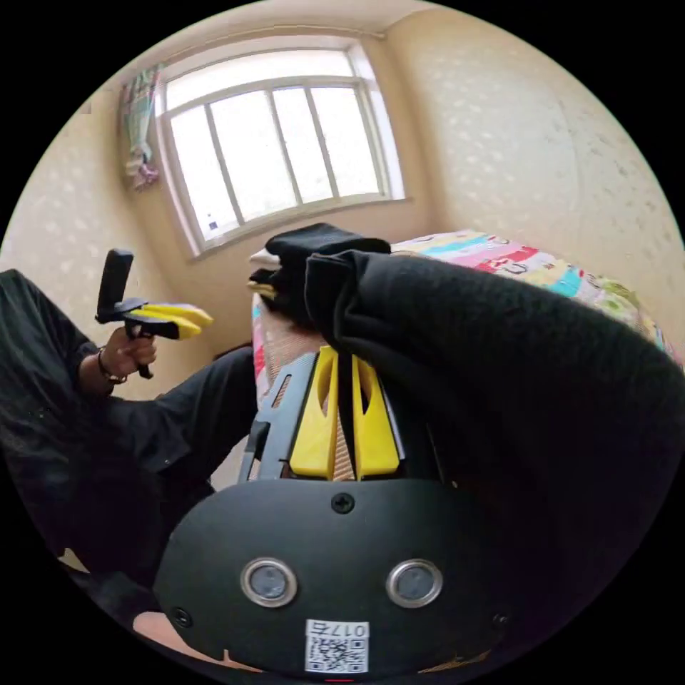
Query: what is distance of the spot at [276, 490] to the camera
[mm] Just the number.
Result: 46
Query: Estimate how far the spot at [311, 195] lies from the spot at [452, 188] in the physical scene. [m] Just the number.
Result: 1.105
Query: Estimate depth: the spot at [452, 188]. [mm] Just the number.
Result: 1129
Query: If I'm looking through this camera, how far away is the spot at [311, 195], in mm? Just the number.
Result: 1233
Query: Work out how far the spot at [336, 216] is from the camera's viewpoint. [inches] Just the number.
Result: 51.3
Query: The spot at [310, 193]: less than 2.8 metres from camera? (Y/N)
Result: Y
